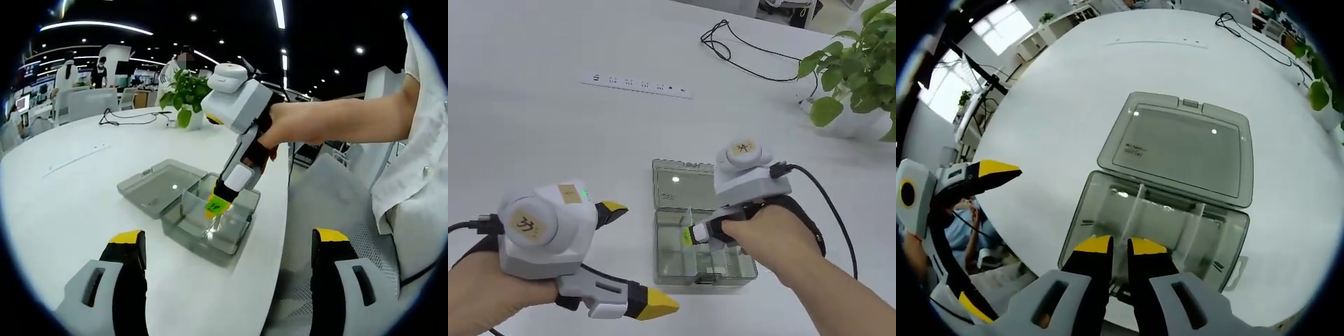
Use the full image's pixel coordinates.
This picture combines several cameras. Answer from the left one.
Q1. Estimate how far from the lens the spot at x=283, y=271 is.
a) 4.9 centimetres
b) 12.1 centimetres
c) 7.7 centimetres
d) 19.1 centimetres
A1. d) 19.1 centimetres

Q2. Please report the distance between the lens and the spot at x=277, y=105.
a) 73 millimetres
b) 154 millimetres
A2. b) 154 millimetres

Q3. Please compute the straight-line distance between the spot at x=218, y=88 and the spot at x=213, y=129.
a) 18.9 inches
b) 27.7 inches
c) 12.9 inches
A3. b) 27.7 inches

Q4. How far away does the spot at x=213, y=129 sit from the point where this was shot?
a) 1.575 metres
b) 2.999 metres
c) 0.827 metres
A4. c) 0.827 metres

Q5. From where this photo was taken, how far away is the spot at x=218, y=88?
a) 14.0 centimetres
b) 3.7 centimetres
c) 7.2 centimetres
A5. a) 14.0 centimetres

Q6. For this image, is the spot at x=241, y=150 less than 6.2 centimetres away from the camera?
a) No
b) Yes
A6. a) No

